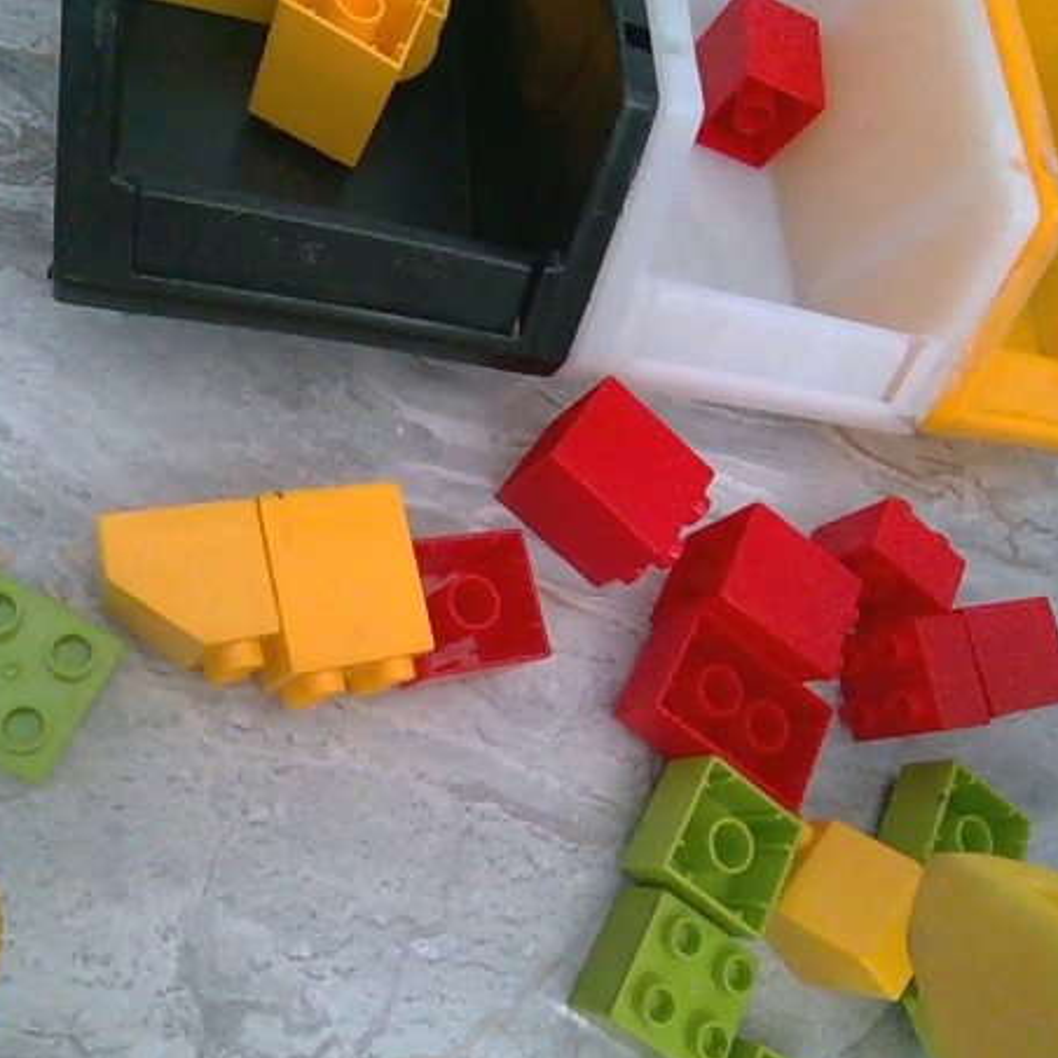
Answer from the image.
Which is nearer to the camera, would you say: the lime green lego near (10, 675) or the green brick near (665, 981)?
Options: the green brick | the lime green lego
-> the lime green lego
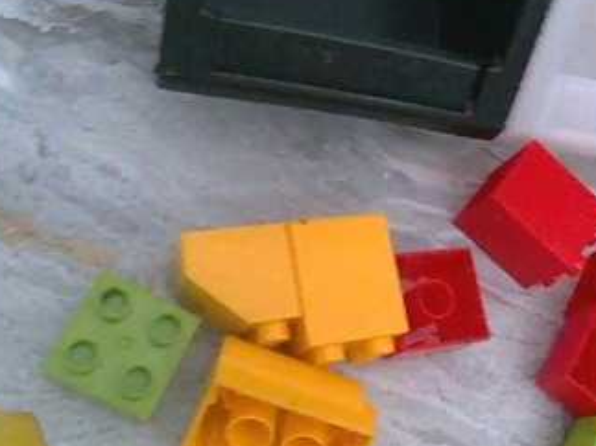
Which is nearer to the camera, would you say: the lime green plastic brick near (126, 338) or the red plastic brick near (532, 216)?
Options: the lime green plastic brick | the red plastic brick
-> the lime green plastic brick
